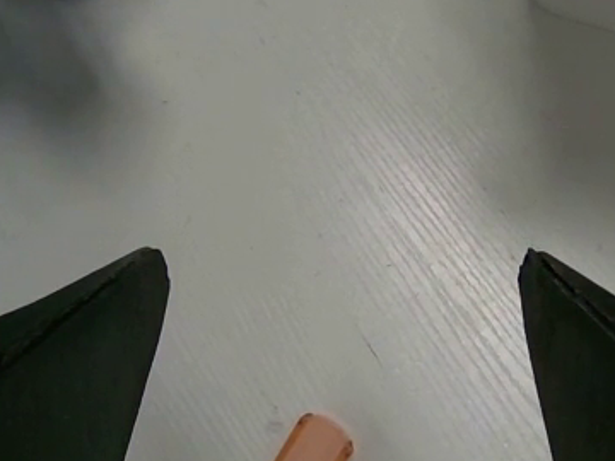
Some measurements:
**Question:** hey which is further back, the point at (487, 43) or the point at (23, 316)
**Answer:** the point at (487, 43)

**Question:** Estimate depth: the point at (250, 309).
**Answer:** approx. 32.8cm

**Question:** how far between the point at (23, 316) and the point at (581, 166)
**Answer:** approx. 28.8cm

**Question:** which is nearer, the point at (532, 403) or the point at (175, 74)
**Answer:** the point at (532, 403)

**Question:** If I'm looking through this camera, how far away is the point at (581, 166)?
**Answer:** approx. 32.6cm

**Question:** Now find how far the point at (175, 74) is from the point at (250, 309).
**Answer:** approx. 13.8cm

